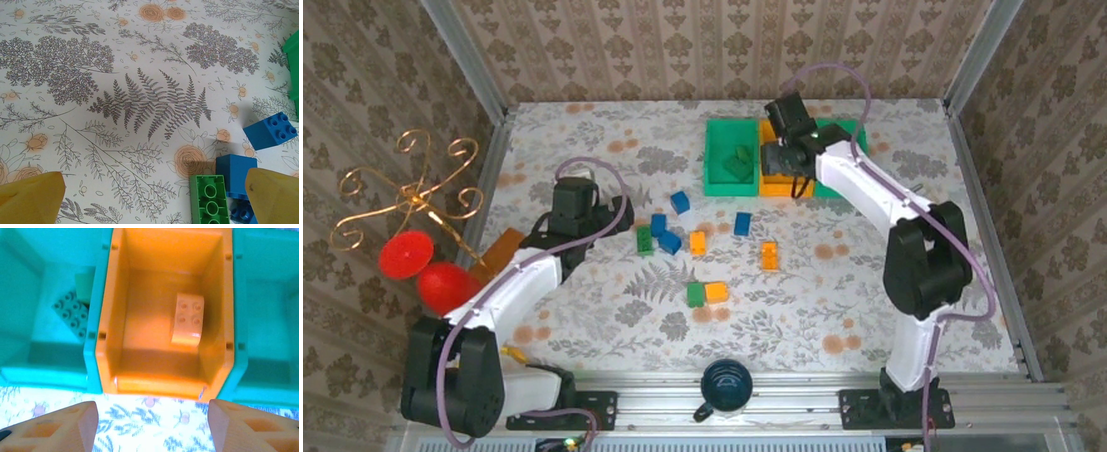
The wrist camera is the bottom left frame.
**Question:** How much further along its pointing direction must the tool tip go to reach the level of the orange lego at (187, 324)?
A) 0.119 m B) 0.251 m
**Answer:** A

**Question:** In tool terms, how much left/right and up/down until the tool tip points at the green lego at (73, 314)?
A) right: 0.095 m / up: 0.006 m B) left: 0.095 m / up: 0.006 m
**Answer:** B

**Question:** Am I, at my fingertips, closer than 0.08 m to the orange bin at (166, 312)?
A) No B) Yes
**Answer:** A

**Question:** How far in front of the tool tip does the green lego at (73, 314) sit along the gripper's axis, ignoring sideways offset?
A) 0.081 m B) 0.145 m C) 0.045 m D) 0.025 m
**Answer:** B

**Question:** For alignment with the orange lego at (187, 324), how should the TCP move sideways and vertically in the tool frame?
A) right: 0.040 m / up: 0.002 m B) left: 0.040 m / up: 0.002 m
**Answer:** A

